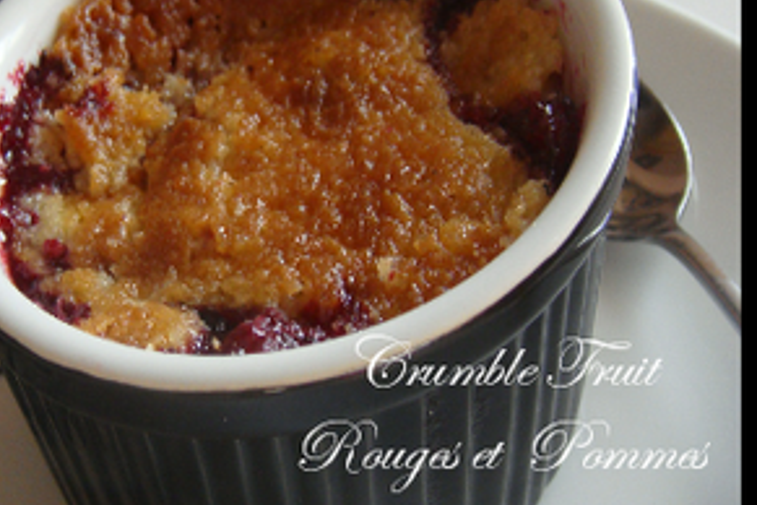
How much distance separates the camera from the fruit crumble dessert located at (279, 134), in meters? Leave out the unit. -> 0.215
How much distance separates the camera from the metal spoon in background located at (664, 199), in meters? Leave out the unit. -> 0.243
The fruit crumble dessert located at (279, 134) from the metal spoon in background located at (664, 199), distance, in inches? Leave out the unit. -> 2.5
